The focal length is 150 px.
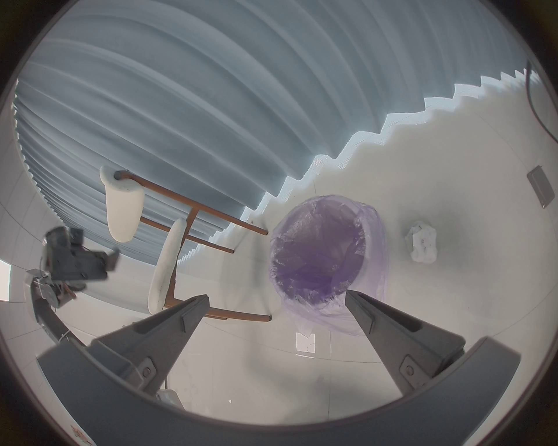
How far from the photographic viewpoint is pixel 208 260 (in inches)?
49.97

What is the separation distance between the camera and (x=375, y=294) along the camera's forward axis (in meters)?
0.222

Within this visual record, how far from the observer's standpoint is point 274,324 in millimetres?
542

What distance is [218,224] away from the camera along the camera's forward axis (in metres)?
1.145

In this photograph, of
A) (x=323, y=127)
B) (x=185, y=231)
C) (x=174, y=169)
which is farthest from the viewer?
(x=174, y=169)

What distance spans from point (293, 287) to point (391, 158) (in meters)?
0.563

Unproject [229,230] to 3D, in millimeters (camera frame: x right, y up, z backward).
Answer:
(-395, -59, -1178)

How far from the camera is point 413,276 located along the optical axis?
0.961ft

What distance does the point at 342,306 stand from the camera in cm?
20.3

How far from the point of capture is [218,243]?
1256 millimetres

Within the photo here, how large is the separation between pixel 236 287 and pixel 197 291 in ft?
2.372

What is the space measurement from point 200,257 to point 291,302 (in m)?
1.519

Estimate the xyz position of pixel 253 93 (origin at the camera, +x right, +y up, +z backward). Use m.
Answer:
(-0.093, 0.490, -0.455)

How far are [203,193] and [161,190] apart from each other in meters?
0.388

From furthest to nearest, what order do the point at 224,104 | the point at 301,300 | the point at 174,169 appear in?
the point at 174,169 > the point at 224,104 > the point at 301,300

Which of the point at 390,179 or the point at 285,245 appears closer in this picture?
the point at 285,245

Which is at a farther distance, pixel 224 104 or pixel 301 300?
pixel 224 104

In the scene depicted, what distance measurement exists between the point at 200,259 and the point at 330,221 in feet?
5.005

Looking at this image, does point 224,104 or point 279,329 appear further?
point 279,329

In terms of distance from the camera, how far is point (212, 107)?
1.372 ft

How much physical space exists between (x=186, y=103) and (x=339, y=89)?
59.3 centimetres

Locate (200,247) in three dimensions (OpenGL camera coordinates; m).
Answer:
(-0.890, -0.270, -1.600)

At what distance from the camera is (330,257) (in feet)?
1.187
